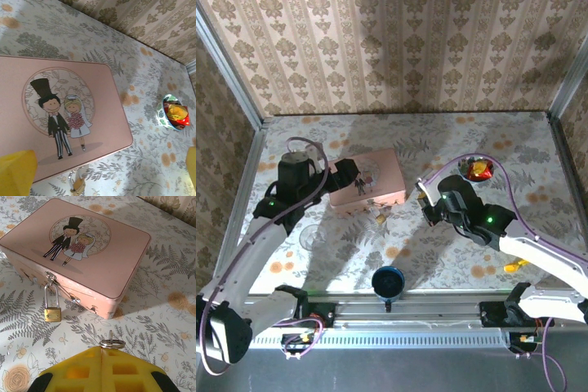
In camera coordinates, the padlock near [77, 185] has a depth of 280 millimeters.
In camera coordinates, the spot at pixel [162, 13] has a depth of 535 millimeters.
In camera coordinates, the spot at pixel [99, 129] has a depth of 274 millimeters.
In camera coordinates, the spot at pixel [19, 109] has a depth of 216 millimeters.
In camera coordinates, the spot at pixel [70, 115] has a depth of 253 millimeters.
